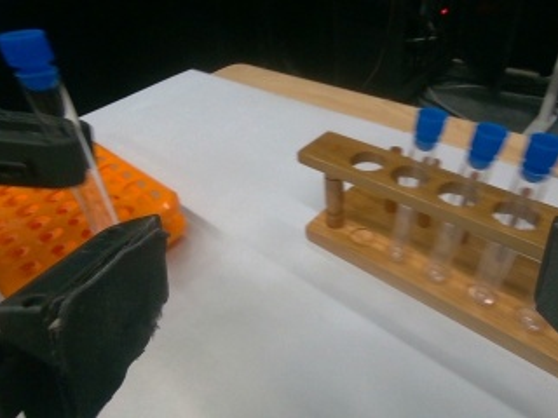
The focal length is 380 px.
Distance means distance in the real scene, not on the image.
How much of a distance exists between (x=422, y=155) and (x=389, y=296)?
0.347 ft

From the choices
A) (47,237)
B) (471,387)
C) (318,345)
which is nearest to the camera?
(471,387)

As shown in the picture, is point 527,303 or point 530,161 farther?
point 527,303

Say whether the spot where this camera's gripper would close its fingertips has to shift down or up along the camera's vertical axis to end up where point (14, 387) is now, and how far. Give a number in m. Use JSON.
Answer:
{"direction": "down", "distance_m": 0.018}

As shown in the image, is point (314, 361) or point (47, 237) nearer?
point (314, 361)

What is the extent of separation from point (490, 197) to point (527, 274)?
0.269ft

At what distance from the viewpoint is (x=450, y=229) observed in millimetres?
213

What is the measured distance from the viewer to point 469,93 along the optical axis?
178.6 cm

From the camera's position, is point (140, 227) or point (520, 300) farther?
point (520, 300)

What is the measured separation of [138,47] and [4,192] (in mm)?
1034

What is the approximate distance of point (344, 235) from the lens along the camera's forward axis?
28.8cm

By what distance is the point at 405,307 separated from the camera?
0.250 meters

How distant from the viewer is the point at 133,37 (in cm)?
119.8

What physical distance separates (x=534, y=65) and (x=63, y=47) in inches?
80.33

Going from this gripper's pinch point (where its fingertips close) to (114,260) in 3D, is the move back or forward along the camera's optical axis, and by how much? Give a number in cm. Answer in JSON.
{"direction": "back", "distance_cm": 4.0}

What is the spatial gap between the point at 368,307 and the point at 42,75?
0.719 ft

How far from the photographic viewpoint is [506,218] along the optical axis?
18.7cm

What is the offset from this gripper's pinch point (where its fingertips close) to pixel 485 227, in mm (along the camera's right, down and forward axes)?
(86, 1, 72)

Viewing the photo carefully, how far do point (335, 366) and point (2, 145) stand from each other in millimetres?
201

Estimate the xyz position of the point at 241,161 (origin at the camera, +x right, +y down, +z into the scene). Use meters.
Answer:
(-0.039, -0.052, 0.415)

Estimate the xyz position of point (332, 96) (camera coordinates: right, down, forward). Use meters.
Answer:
(0.079, -0.165, 0.551)

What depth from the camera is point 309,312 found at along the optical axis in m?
0.258

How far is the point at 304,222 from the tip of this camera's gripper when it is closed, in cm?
21.6

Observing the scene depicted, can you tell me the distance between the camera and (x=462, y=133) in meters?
0.438

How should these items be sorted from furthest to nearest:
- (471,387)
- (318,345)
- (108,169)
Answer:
(108,169) > (318,345) > (471,387)

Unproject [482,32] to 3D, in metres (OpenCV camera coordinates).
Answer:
(0.887, -0.774, 1.573)

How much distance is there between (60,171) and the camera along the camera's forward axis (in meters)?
0.174
